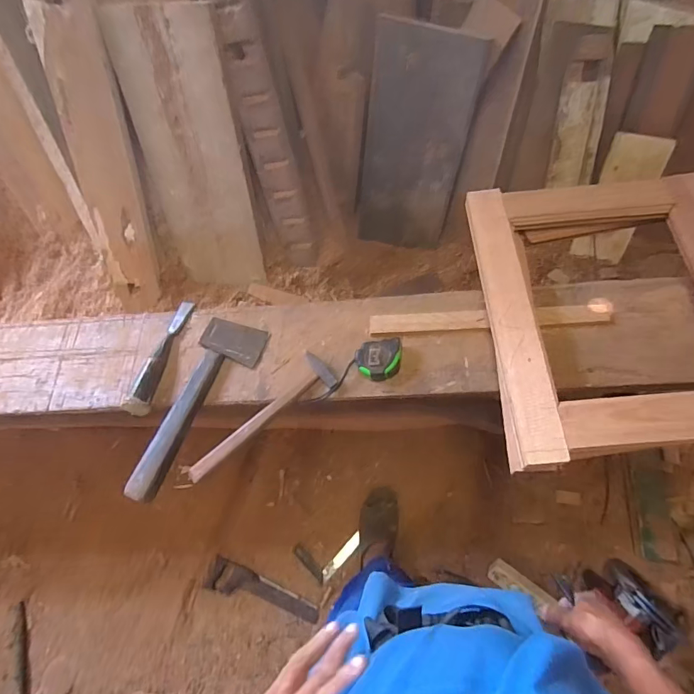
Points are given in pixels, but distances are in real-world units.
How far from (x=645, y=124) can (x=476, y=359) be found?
3.549 feet

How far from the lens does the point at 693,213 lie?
0.73 metres

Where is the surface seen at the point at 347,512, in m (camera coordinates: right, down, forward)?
(0.008, 0.505, 1.355)

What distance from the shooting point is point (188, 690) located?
1195mm

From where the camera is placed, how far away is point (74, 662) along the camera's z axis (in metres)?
1.25

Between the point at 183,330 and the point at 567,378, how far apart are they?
710mm

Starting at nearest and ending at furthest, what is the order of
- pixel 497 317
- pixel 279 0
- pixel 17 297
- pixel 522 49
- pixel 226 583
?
pixel 497 317 → pixel 522 49 → pixel 279 0 → pixel 226 583 → pixel 17 297

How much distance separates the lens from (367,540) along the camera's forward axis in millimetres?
1324

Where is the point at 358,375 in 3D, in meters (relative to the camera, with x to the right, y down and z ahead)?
(0.022, 0.049, 0.766)

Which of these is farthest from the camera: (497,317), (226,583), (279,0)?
(226,583)

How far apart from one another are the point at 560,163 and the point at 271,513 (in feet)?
4.58

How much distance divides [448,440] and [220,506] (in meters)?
0.73

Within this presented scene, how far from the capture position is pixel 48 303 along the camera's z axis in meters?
1.51

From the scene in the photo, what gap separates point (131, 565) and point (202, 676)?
0.38 m

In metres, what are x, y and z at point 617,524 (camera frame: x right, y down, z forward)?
(0.781, 0.509, 1.224)

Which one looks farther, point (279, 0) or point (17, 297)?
point (17, 297)

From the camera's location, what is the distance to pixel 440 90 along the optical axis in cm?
105.5

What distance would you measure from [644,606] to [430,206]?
116.5 cm

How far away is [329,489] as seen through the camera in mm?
1380

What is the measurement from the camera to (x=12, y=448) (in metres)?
1.45

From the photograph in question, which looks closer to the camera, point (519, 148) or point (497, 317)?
point (497, 317)

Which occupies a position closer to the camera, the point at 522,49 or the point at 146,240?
the point at 522,49

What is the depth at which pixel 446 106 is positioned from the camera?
42.36 inches
